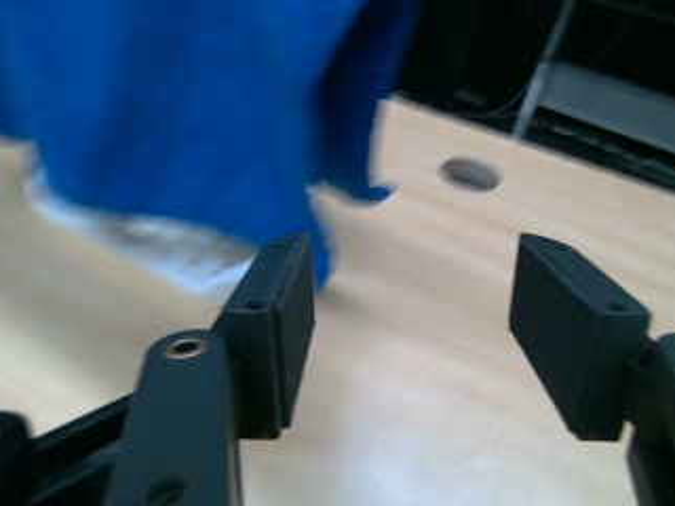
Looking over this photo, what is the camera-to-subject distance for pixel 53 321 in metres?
0.239

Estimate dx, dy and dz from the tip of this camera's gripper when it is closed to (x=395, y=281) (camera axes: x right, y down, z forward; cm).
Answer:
(1.7, 1.1, 16.3)

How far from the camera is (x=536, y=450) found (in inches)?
7.86

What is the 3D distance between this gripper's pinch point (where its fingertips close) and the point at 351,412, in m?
0.120

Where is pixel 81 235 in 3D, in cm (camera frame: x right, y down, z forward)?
(-15.1, -1.1, 28.4)

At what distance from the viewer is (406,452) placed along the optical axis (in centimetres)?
19.7

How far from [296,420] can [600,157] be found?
1.878m

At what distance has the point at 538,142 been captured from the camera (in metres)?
1.745

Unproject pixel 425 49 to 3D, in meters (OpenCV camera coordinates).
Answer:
(0.335, -0.774, 1.715)

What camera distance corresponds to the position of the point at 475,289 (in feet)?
0.892

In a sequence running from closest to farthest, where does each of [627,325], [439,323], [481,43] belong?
[627,325]
[439,323]
[481,43]

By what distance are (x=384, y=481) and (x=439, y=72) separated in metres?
1.584

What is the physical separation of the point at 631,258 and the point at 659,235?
0.046 m

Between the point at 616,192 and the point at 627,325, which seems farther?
the point at 616,192

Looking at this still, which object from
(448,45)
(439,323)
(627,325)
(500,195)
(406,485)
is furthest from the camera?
(448,45)

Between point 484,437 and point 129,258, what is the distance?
201 millimetres

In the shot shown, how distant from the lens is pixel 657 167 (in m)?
1.677

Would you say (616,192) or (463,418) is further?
(616,192)

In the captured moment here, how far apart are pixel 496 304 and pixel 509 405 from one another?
6.6 centimetres

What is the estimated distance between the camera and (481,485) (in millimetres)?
187

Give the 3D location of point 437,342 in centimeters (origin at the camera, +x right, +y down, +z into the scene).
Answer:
(5.4, 4.8, 24.1)

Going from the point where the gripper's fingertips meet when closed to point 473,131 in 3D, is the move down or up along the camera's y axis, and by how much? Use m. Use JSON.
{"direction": "up", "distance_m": 0.122}

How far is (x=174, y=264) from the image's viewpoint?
0.251 meters

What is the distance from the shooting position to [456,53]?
1426 mm

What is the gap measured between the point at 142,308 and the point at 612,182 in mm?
377

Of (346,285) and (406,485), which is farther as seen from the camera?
(346,285)

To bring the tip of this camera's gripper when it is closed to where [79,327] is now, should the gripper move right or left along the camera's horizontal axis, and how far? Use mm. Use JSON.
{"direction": "left", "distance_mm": 145}
